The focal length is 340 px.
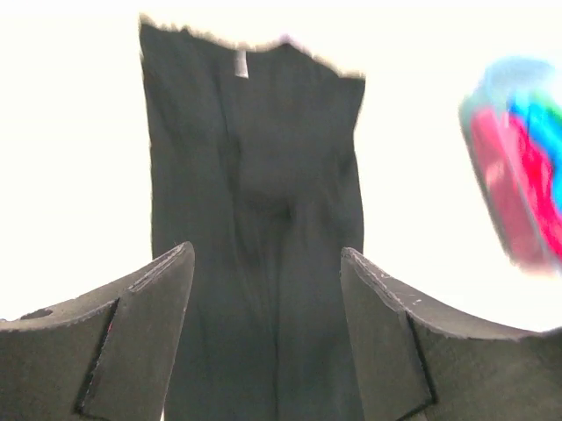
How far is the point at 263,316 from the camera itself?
0.361 m

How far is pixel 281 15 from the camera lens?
44.4 centimetres

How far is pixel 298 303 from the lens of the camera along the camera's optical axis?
14.95 inches

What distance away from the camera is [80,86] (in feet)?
1.142

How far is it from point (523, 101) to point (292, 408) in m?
0.537

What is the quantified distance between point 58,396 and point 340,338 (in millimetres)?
359

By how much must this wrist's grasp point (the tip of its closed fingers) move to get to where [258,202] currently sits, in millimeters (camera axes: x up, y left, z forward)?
(30, 18, 242)

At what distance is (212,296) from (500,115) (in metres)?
0.498

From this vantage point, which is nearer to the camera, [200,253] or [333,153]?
[200,253]

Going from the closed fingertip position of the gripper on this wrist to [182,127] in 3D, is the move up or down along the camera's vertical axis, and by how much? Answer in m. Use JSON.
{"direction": "up", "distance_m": 0.112}

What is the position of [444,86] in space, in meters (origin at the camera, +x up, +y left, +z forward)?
(0.213, -0.278, 0.573)

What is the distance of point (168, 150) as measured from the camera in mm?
366

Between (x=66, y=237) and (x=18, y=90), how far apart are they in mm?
151

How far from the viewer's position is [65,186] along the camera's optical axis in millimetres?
320

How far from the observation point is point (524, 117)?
49.9 cm

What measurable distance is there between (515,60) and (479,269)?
0.311m

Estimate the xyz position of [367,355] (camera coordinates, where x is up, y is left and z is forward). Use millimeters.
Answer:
(-44, -27, 104)

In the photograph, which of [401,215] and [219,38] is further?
[401,215]

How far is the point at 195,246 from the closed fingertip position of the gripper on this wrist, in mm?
220

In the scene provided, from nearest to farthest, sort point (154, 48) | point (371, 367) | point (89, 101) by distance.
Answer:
point (371, 367)
point (89, 101)
point (154, 48)

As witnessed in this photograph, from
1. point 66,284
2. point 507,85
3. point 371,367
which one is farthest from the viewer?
point 507,85

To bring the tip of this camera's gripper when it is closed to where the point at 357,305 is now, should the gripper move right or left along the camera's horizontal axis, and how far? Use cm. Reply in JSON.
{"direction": "right", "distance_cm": 3.3}

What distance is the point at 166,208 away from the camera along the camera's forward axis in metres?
0.351

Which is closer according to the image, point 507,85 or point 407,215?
point 407,215

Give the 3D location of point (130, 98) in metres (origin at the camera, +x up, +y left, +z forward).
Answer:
(0.122, 0.159, 0.365)

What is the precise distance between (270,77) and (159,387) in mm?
404

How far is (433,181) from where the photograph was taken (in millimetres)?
507
